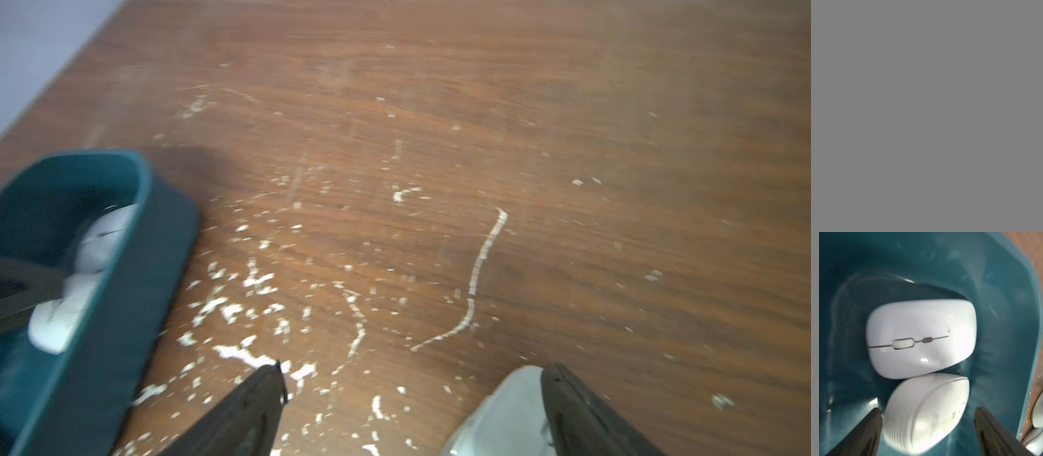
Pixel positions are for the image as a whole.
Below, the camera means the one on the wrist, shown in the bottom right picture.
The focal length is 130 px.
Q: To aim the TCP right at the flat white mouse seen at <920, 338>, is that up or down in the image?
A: up
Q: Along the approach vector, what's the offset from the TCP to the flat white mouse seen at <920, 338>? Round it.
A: 2 centimeters
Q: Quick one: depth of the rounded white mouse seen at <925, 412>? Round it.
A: 9 centimeters
